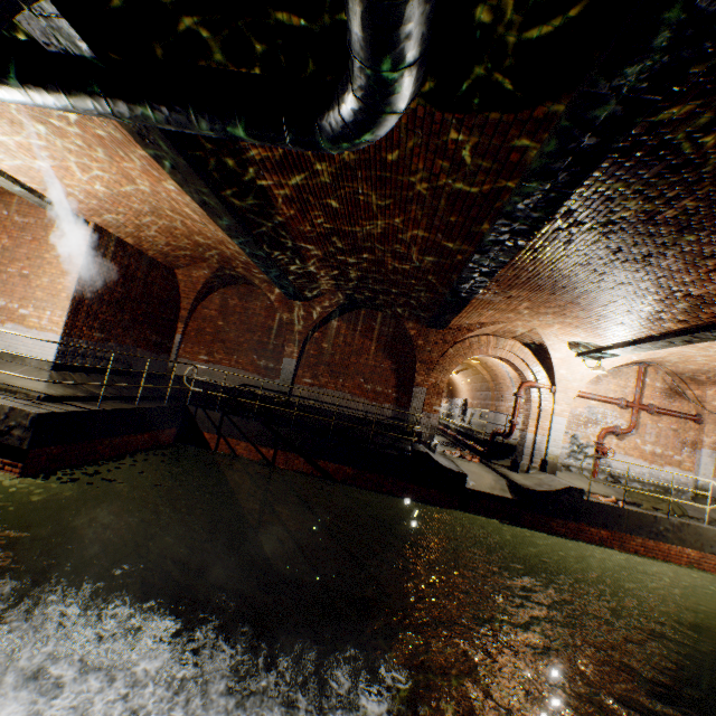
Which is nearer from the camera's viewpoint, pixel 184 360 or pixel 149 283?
pixel 149 283

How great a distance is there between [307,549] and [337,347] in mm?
6894

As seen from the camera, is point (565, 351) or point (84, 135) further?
point (565, 351)

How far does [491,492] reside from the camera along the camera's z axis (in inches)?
426

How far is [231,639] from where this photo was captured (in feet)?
29.2

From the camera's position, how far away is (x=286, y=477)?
1113 cm

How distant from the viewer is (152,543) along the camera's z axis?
35.9 feet

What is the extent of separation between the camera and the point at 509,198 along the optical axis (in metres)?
4.41

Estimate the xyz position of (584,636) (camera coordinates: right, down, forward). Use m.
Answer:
(6.41, 7.86, 10.12)

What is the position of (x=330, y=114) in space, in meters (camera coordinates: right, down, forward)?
(-0.26, -2.31, 3.40)

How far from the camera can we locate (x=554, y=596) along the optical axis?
1028 centimetres

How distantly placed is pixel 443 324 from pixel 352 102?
8954 millimetres

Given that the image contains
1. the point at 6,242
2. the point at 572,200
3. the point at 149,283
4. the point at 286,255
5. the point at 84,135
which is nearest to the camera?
the point at 572,200

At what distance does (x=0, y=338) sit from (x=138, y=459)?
464 centimetres

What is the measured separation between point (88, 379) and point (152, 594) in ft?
19.8

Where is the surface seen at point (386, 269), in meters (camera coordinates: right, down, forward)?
(0.71, -2.22, 8.95)

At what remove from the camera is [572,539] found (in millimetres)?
10289

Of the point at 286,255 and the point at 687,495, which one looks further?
the point at 687,495

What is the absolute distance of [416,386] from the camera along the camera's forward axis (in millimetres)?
13156

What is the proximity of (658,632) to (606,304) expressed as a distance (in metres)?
9.50

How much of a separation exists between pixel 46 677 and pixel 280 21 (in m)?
10.9

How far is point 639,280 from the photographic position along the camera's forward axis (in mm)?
6641

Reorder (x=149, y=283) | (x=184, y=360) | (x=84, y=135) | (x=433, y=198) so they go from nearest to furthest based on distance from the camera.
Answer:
(x=433, y=198) < (x=84, y=135) < (x=149, y=283) < (x=184, y=360)
